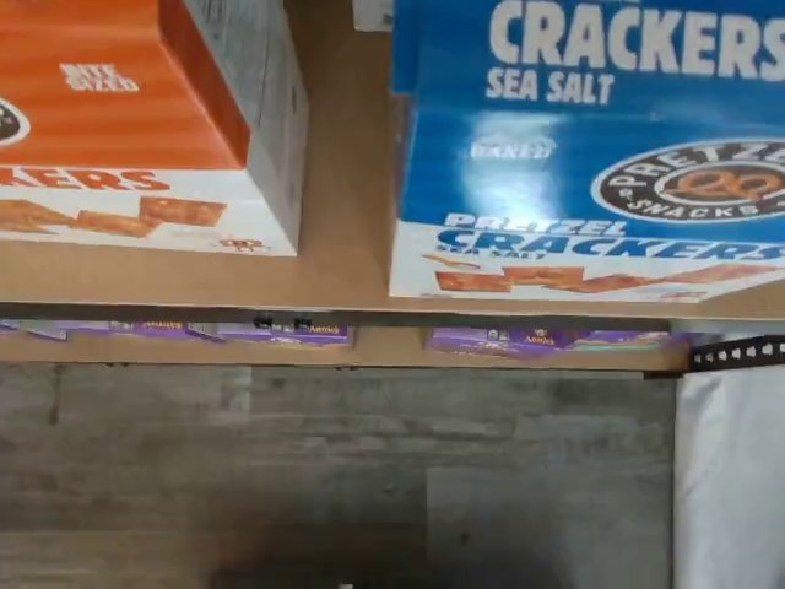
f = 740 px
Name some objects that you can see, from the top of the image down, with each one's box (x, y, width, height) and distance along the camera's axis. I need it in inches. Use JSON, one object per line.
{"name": "blue cracker box", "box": [391, 0, 394, 303], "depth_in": 5.7}
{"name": "orange cracker box", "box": [0, 0, 308, 255], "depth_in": 6.7}
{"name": "purple snack box", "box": [109, 321, 114, 21], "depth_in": 31.1}
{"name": "purple snack box", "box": [218, 324, 135, 24], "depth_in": 30.9}
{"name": "purple snack box", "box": [427, 328, 157, 30], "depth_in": 31.0}
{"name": "white fabric sheet", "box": [675, 367, 110, 222], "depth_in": 38.8}

